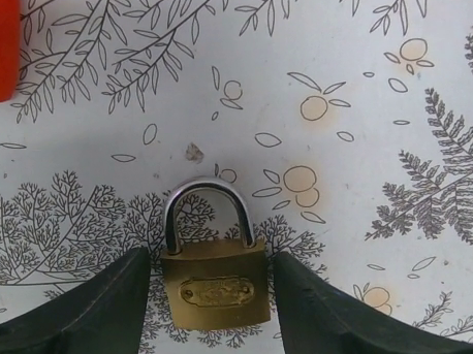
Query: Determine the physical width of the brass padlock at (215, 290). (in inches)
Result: 1.4 inches.
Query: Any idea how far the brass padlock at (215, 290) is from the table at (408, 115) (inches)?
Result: 3.4 inches.
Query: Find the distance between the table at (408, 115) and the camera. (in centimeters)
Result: 13.0 centimeters.
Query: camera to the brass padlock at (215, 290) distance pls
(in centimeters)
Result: 14.2 centimeters.
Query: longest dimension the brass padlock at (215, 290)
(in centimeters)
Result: 5.5 centimeters.
